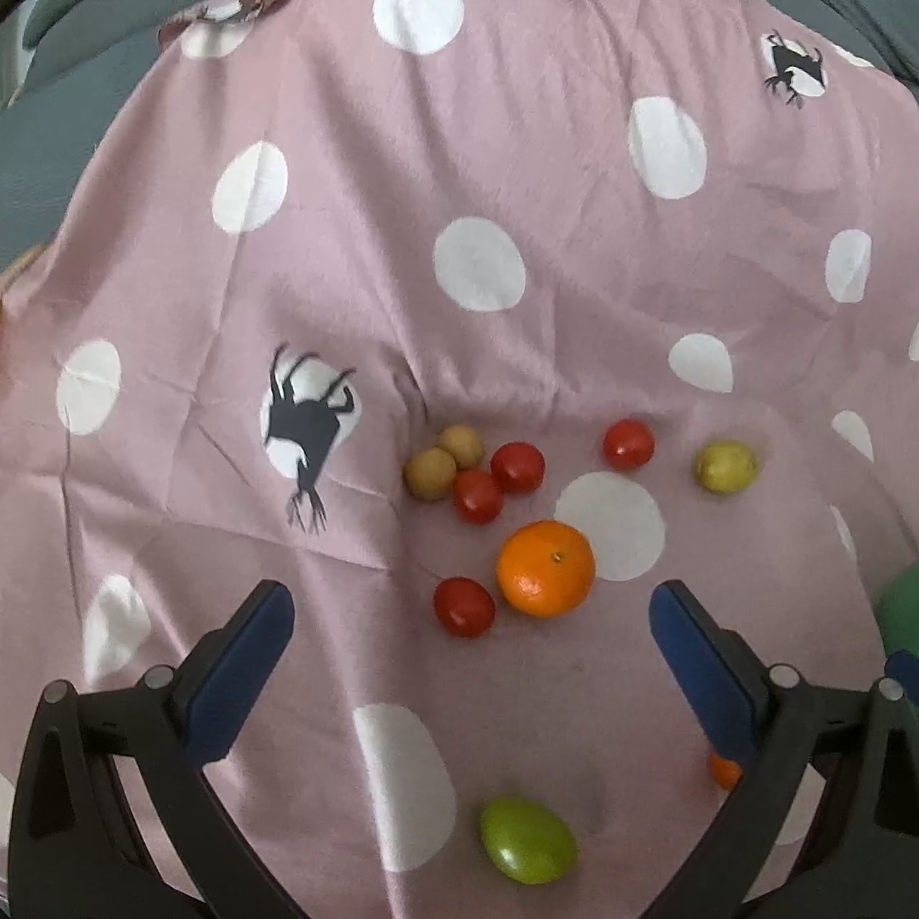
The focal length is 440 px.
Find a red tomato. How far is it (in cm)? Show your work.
Position in the image: (462, 604)
Opposite edges: (434, 607), (495, 607)
Apparent span = 495 − 434 = 61 px
Real span ≈ 2.7 cm
Depth = focal length × real span ÷ apparent span = 440 × 2.7 ÷ 61 = 19.5 cm
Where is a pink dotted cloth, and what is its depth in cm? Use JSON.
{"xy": [545, 221], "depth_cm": 26.4}
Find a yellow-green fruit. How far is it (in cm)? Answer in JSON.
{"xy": [725, 467], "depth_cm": 24.0}
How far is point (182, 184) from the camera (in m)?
0.225
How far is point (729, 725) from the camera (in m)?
0.064
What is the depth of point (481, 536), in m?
0.225
